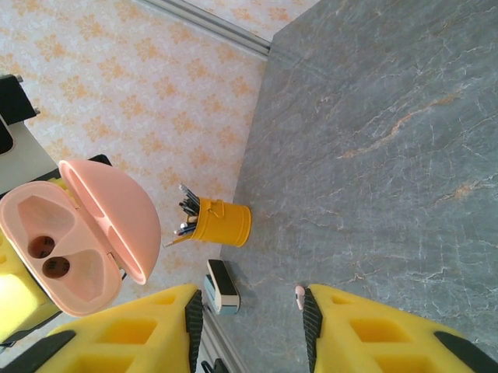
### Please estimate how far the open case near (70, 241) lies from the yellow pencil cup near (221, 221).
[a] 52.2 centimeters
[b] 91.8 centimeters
[a] 52.2 centimeters

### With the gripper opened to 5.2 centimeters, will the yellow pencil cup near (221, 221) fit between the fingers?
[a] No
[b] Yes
[a] No

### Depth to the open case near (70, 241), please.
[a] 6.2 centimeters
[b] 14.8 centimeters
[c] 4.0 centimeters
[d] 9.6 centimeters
[d] 9.6 centimeters

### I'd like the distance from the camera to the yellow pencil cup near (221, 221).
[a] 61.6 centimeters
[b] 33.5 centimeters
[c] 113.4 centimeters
[a] 61.6 centimeters

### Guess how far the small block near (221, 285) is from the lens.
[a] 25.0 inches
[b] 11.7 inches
[a] 25.0 inches

